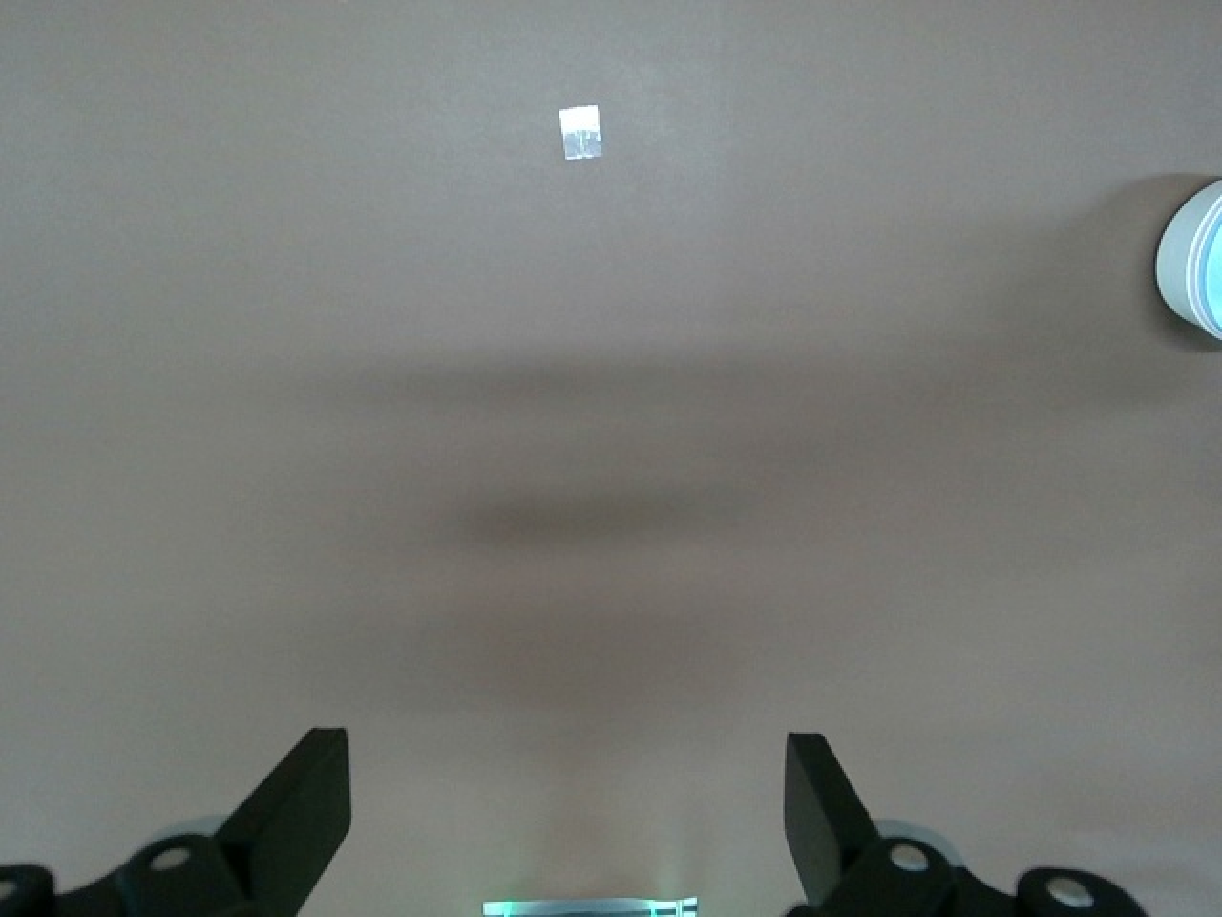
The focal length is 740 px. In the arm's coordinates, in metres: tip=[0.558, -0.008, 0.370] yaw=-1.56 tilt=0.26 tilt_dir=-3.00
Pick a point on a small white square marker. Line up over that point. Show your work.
Small white square marker: at (583, 134)
Where the gripper would land: (582, 373)
Gap right in the picture ≈ 0.006 m
Gap up in the picture ≈ 0.155 m
Picture right, in the arm's axes = (cos(yaw), sin(yaw)) = (cos(-1.56), sin(-1.56)) = (0.011, -1.000)
Picture up, in the arm's axes = (-sin(yaw), cos(yaw)) = (1.000, 0.011)
Move = gap right × picture right + gap up × picture up = 0.006 × (0.011, -1.000) + 0.155 × (1.000, 0.011) = (0.155, -0.004) m
New position = tip + move = (0.558, -0.008) + (0.155, -0.004) = (0.713, -0.012) m
Length of the move = √(0.155² + (-0.004)²) = 0.155 m
Lined up to begin with (within 0.02 m)? 0.155 ≥ 0.02, so no
